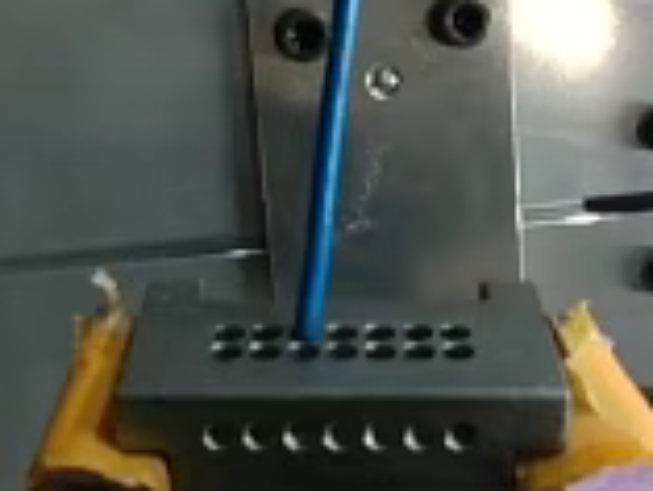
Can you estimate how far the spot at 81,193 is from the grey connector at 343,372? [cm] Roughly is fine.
13 centimeters
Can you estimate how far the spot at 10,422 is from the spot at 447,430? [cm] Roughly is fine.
15 centimeters
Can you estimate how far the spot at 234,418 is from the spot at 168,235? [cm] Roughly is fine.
13 centimeters
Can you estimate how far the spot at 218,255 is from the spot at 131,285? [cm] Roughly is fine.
2 centimeters
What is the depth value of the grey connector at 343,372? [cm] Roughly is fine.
12 centimeters
